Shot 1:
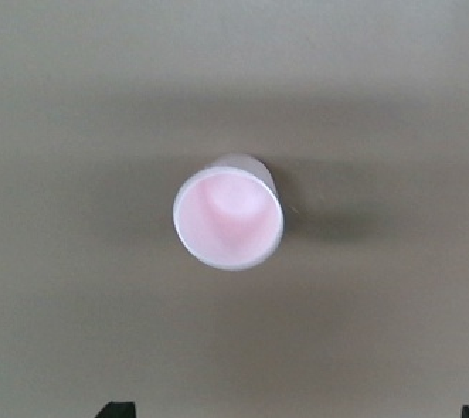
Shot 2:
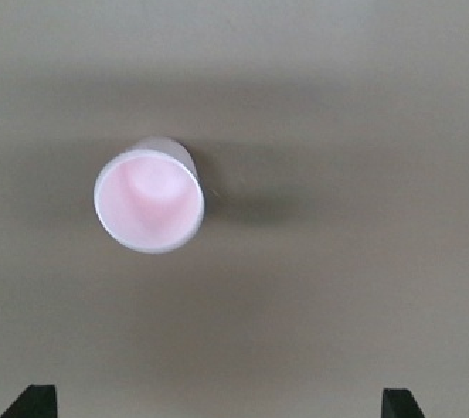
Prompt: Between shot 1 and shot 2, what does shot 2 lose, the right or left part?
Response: Left

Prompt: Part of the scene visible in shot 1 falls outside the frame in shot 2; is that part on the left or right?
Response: Left

